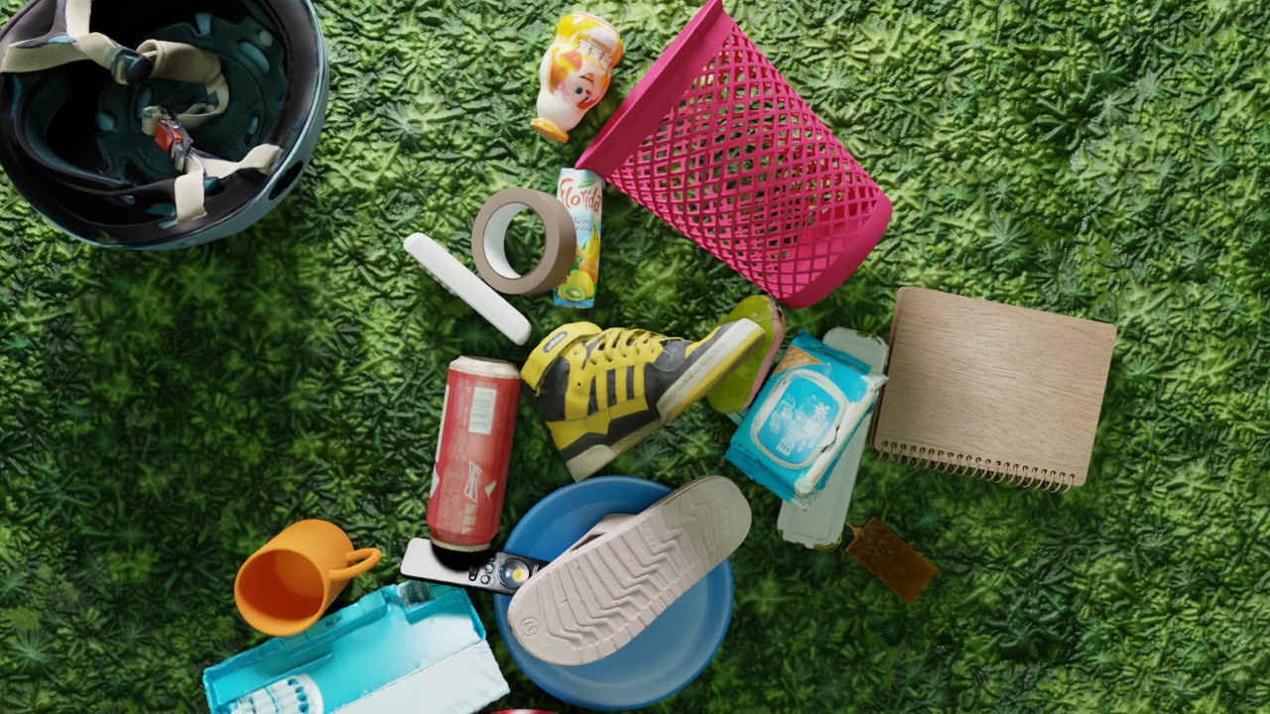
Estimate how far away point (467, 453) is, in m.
0.79
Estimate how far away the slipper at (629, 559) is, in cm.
81.7
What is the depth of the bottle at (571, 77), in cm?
80.8
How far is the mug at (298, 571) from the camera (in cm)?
80.9
